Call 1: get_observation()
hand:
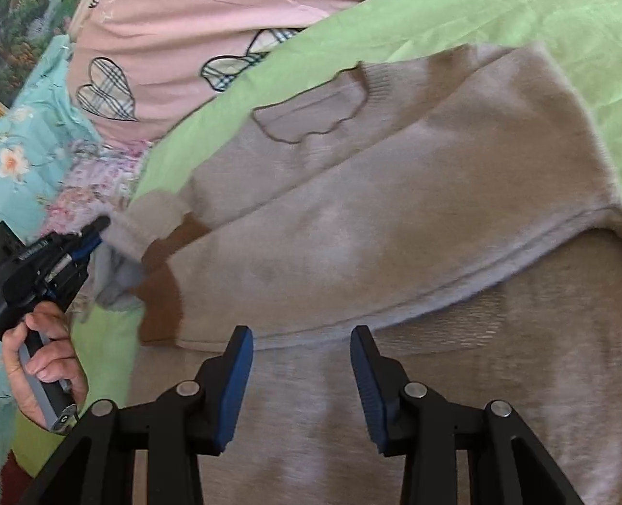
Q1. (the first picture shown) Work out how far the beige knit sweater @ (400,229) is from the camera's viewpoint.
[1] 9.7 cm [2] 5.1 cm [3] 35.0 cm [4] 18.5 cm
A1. 4

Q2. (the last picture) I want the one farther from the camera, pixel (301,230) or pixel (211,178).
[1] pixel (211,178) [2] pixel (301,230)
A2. 1

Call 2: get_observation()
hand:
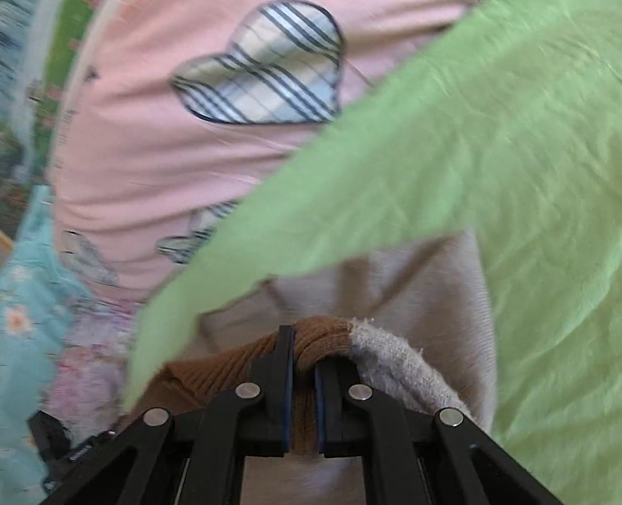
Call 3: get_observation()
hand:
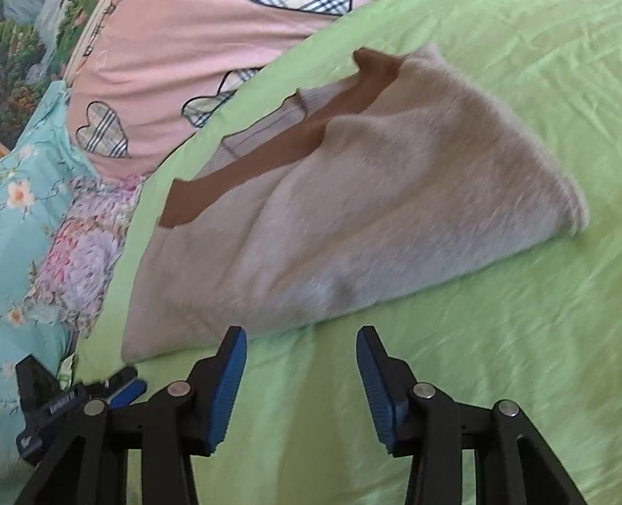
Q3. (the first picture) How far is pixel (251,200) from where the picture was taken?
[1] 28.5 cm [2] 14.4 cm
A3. 1

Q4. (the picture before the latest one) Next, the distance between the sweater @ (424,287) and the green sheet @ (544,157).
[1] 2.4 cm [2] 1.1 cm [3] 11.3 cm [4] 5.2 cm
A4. 3

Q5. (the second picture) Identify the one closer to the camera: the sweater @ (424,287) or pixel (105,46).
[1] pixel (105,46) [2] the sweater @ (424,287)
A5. 2

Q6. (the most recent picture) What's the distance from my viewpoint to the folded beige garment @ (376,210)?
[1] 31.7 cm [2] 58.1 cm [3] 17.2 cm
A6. 3

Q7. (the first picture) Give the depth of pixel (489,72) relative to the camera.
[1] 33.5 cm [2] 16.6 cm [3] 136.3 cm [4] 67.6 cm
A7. 2

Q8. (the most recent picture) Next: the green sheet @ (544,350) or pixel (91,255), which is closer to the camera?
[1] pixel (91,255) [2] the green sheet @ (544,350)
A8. 2

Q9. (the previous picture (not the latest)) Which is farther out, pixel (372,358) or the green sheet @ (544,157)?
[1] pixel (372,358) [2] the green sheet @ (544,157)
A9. 2

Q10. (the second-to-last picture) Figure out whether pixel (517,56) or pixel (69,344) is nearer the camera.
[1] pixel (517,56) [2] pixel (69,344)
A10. 1

